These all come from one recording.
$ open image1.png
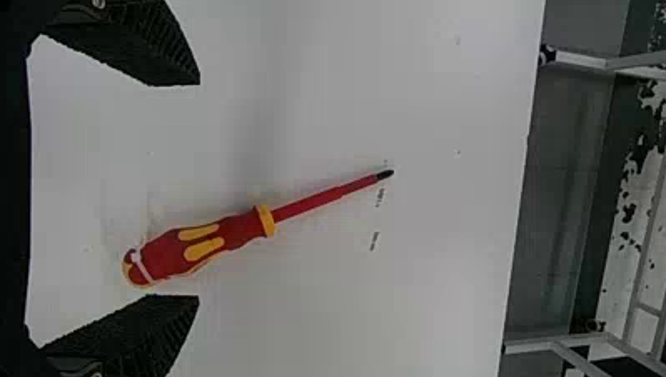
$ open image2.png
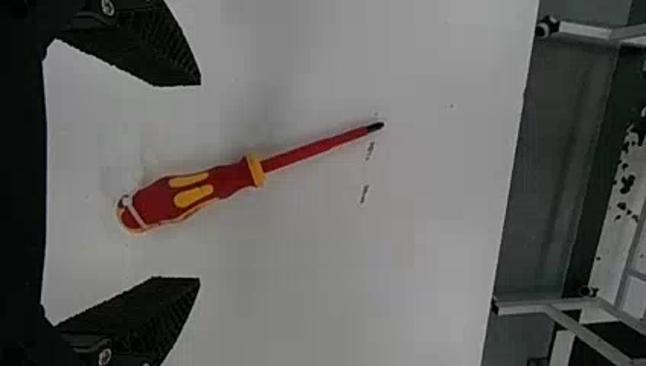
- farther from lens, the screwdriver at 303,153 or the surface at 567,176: surface at 567,176
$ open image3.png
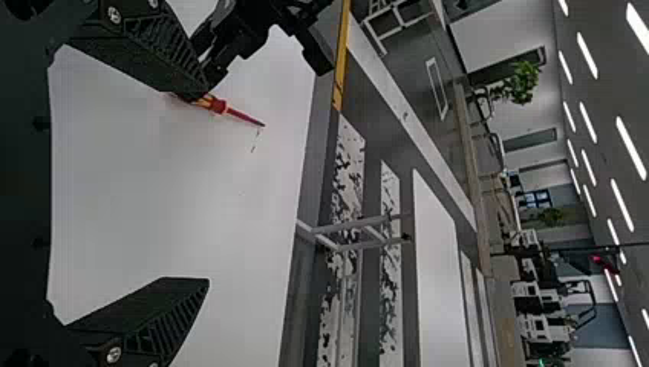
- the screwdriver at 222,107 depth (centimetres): 53.9
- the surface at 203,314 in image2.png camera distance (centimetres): 27.3
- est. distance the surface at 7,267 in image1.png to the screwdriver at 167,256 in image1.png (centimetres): 13.8
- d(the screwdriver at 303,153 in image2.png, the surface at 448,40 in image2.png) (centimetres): 14.6
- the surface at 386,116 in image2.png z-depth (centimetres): 26.5
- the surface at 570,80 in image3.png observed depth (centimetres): 775.9
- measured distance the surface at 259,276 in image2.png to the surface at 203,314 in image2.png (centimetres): 5.6
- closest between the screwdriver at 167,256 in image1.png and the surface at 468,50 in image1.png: screwdriver at 167,256 in image1.png
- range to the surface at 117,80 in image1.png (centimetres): 23.3
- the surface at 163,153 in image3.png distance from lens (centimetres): 45.3
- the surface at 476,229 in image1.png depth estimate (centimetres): 32.1
